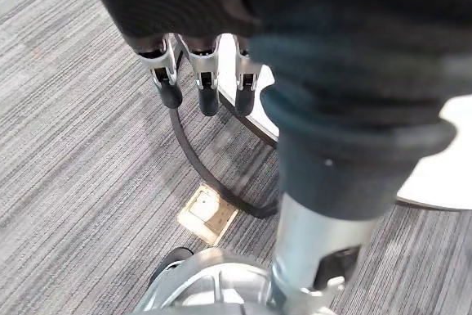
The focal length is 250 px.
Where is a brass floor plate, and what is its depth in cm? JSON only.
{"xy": [207, 210], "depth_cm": 60.4}
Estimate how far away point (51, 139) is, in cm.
58.6
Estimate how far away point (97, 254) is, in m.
0.537
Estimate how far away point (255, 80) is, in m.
0.164
